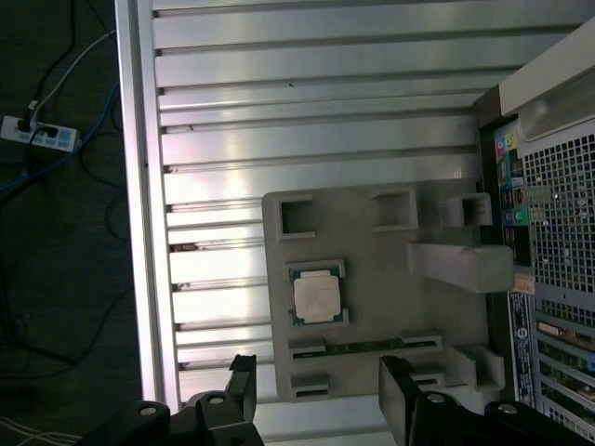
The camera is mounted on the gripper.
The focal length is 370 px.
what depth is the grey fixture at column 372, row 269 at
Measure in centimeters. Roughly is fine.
I'd say 37 cm.
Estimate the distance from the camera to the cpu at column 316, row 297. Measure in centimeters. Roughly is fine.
It's roughly 35 cm from the lens.
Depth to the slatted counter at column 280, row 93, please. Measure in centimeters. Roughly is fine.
Close to 37 cm.
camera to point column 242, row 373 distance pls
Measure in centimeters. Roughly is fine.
13 cm from the camera.
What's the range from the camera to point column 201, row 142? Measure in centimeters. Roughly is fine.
That's 37 cm.
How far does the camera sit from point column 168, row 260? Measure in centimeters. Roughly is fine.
Approximately 37 cm.
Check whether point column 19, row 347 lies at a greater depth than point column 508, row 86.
yes
